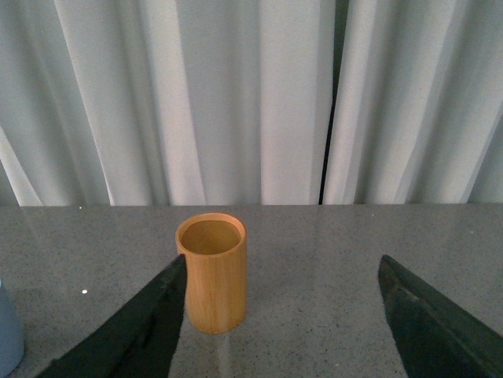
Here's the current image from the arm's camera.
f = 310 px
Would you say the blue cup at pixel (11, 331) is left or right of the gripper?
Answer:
Left
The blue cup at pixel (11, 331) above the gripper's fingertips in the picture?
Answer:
No
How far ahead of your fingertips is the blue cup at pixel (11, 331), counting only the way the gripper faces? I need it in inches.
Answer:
5.9 inches
